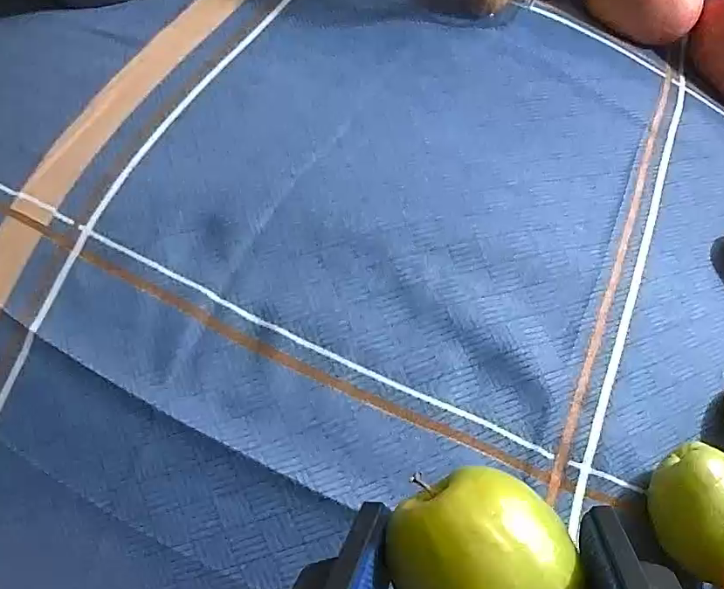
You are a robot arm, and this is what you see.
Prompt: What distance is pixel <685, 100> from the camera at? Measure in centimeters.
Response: 24.4 cm

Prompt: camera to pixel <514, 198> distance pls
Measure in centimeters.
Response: 20.4 cm

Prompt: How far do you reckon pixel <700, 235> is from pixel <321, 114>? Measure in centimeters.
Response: 17.5 cm

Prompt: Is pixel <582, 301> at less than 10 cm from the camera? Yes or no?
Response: no

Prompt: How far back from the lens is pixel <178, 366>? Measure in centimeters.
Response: 16.8 cm

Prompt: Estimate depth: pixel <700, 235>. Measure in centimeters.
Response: 20.9 cm

